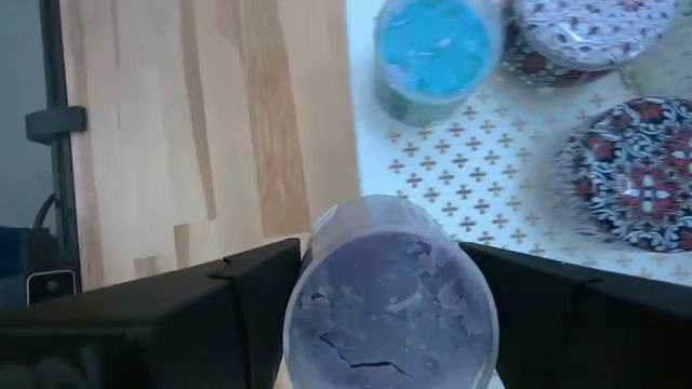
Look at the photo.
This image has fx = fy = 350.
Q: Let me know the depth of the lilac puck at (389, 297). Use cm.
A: 7.9 centimeters
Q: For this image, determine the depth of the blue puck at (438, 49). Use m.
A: 0.143 meters
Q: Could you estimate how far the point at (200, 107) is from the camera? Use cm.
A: 35.7 centimeters
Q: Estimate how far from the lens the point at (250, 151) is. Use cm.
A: 34.8 centimeters
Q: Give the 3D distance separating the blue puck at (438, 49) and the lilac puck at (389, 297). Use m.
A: 0.108 meters
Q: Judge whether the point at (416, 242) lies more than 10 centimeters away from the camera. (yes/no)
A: No
